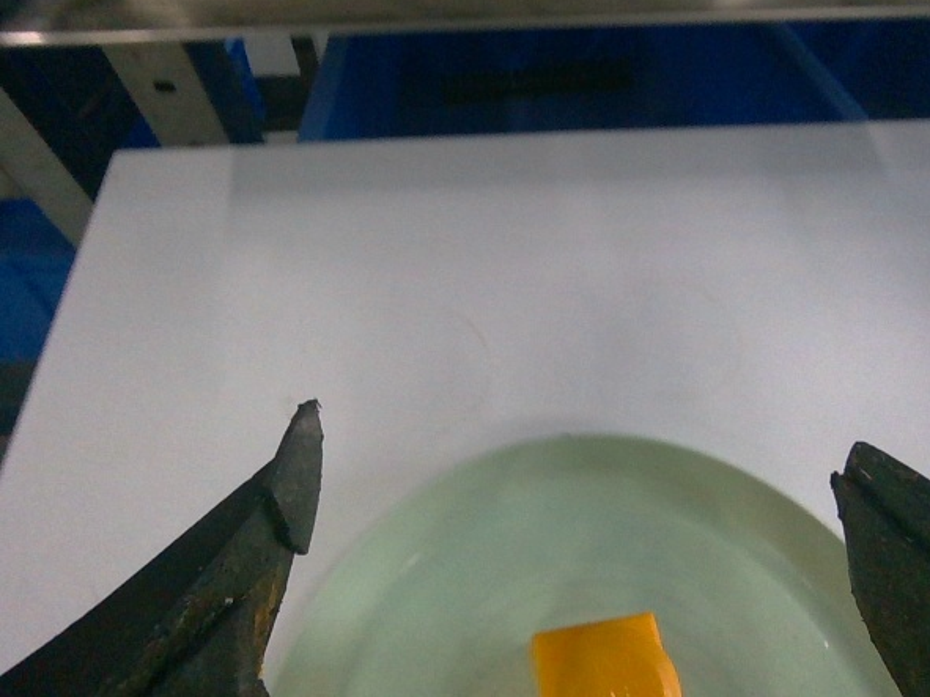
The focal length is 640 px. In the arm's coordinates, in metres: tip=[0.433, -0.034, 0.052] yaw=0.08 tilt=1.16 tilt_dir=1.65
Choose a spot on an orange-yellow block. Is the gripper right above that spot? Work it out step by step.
Orange-yellow block: at (603, 658)
Spot straight below the gripper: (554, 619)
Offset right in the picture ≈ 0.008 m
Offset up in the picture ≈ -0.018 m
Picture right, in the arm's axes = (cos(yaw), sin(yaw)) = (cos(0.08), sin(0.08)) = (0.997, 0.080)
Picture up, in the arm's axes = (-sin(yaw), cos(yaw)) = (-0.080, 0.997)
Move = offset right * picture right + offset up * picture up = 0.008 * (0.997, 0.080) + (-0.018) * (-0.080, 0.997) = (0.009, -0.017) m
Goal = tip + move = (0.433, -0.034) + (0.009, -0.017) = (0.442, -0.051) m
Length of the move = sqrt(0.009^2 + (-0.017)^2) = 0.019 m
Lined up (within 0.02 m)? 0.019 < 0.02, so yes
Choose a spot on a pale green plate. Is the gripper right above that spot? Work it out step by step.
Pale green plate: at (572, 531)
Spot straight below the gripper: (554, 619)
Offset right in the picture ≈ 0.006 m
Offset up in the picture ≈ 0.026 m
Picture right, in the arm's axes = (cos(yaw), sin(yaw)) = (cos(0.08), sin(0.08)) = (0.997, 0.080)
Picture up, in the arm's axes = (-sin(yaw), cos(yaw)) = (-0.080, 0.997)
Move = offset right * picture right + offset up * picture up = 0.006 * (0.997, 0.080) + 0.026 * (-0.080, 0.997) = (0.004, 0.026) m
Goal = tip + move = (0.433, -0.034) + (0.004, 0.026) = (0.437, -0.008) m
Length of the move = sqrt(0.004^2 + 0.026^2) = 0.026 m
Lined up (within 0.02 m)? 0.026 >= 0.02, so no
